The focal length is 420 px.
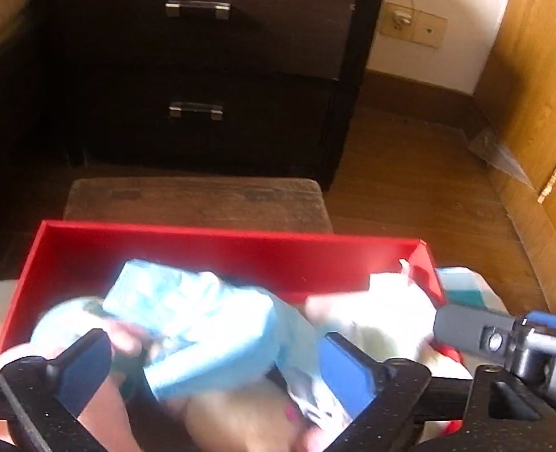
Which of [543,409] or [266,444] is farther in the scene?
[266,444]

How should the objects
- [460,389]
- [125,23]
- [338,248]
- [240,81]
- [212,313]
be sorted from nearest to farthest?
[460,389] < [212,313] < [338,248] < [125,23] < [240,81]

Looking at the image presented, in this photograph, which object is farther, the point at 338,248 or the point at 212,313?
the point at 338,248

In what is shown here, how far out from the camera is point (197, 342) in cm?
19.1

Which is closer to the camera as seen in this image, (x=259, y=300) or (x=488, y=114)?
(x=259, y=300)

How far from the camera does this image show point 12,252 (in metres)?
0.603

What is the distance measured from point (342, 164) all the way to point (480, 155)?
0.428 m

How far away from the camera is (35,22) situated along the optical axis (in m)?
0.553

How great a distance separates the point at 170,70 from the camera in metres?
0.642

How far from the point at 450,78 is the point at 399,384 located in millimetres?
1167

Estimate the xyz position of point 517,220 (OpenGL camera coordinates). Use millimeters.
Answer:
(561, 17, -873)

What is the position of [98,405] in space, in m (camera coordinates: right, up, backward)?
(-0.074, -0.077, -0.157)

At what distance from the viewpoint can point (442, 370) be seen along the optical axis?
24.3 cm

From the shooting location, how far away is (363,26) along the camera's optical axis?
589 mm

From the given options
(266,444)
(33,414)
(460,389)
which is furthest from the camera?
(266,444)

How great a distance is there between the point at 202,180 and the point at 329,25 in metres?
0.328

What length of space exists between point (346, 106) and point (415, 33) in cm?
48.0

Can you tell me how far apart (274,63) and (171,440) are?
569 mm

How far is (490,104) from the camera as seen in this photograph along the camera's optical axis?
3.269ft

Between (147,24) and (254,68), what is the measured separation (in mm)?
182

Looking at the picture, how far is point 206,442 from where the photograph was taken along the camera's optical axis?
0.193 metres

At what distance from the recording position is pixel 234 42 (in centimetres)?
60.5

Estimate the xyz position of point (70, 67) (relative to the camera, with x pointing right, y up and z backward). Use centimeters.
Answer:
(-34.3, 27.6, -62.2)
